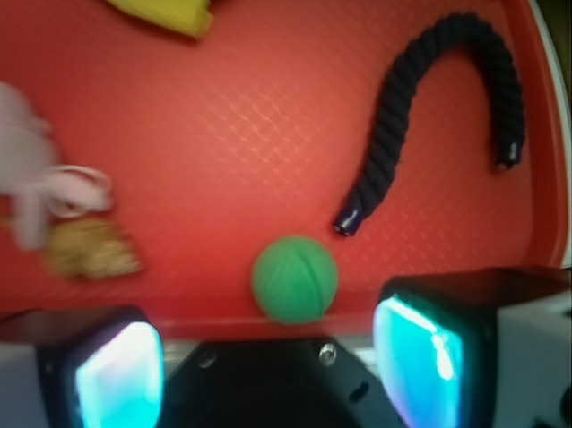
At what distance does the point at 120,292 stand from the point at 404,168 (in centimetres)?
17.3

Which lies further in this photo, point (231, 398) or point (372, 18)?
point (372, 18)

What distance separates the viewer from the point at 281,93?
0.540 feet

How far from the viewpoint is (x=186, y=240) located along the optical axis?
6.13 inches

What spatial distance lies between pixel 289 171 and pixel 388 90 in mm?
70

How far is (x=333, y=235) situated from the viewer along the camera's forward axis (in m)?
0.167

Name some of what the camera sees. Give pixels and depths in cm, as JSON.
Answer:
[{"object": "green ball", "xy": [295, 278], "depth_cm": 13.5}]

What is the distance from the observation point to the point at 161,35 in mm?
156

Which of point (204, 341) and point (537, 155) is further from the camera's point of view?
point (537, 155)

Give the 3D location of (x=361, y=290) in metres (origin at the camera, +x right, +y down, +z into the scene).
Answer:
(0.043, 0.044, 0.169)

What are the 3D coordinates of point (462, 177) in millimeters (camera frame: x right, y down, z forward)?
(106, -22, 178)

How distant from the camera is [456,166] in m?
0.178

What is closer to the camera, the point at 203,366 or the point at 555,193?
the point at 203,366

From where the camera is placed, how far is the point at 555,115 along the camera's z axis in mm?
179

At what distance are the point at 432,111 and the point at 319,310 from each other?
13.4 centimetres

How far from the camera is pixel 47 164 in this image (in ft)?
0.436

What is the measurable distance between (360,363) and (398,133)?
121mm

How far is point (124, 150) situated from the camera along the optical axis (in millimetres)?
152
